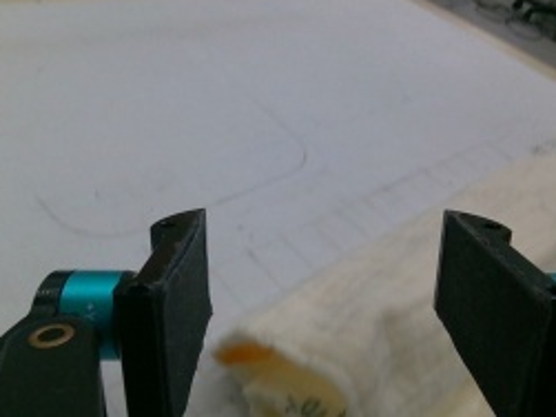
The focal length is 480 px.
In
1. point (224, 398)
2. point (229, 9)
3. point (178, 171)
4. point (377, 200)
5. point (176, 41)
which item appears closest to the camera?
point (224, 398)

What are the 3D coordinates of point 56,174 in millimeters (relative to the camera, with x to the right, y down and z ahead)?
(-101, -16, 217)

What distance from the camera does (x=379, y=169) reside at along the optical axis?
281mm

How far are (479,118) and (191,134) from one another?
0.742 feet

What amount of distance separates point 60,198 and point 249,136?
10.9cm

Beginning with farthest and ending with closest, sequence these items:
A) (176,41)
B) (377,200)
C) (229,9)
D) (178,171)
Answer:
1. (229,9)
2. (176,41)
3. (377,200)
4. (178,171)

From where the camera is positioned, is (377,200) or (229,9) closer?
(377,200)

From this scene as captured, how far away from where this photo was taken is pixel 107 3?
1.189ft

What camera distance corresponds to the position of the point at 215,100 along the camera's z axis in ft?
0.968

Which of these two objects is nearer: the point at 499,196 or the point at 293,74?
the point at 499,196

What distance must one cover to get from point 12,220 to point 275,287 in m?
0.110

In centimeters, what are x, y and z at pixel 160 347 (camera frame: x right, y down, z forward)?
(-1.7, 2.0, 6.9)

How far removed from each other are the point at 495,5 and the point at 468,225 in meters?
3.646

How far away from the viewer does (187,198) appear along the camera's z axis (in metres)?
0.226

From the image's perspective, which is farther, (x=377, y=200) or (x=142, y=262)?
(x=377, y=200)

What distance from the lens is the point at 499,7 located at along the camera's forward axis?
3183 millimetres

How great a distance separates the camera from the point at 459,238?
0.093 metres

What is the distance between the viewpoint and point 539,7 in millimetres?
3169

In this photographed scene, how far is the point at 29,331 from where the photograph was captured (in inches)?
2.58

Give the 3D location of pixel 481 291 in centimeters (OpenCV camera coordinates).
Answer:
(3.6, 1.5, 8.4)

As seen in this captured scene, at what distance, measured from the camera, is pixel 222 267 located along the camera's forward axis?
0.199 meters

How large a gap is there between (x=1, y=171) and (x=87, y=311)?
16.7 centimetres

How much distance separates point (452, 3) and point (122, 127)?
3.177 meters
